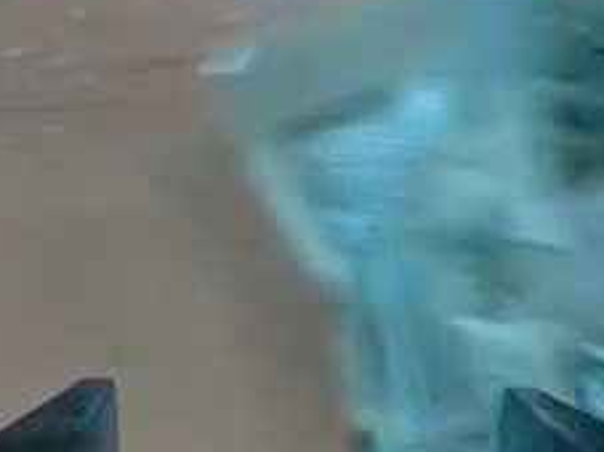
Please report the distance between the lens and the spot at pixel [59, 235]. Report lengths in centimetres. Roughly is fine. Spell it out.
Eleven centimetres
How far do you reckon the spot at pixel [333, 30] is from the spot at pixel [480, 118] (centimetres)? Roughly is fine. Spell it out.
Two centimetres
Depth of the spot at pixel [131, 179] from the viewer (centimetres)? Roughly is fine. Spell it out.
Ten centimetres
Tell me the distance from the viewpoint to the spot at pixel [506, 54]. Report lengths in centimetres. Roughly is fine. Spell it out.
Eleven centimetres
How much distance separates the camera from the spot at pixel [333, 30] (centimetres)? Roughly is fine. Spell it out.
Ten centimetres
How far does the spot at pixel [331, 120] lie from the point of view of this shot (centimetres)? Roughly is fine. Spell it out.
Eleven centimetres
